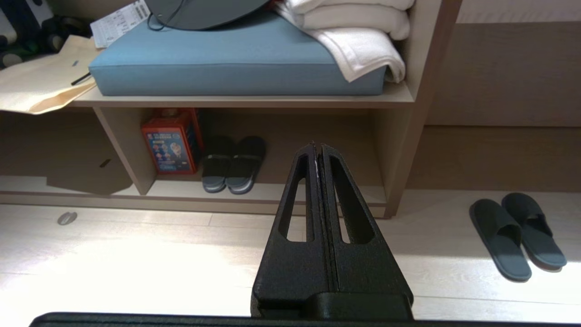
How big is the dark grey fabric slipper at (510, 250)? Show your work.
Real size ≈ 26.0 cm
Edges: (482, 199), (526, 280)
Apparent size = √((526 - 482)² + (280 - 199)²) = 92 px
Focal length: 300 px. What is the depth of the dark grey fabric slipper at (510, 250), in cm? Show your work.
Distance = focal length × real size / apparent size = 300 × 26.0 / 92 = 84.8 cm
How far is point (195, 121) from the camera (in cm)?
103.5
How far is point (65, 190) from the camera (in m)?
1.001
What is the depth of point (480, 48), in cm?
107.3
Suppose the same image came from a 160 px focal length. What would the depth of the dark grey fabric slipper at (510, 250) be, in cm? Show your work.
Distance = focal length × real size / apparent size = 160 × 26.0 / 92 = 45.2 cm
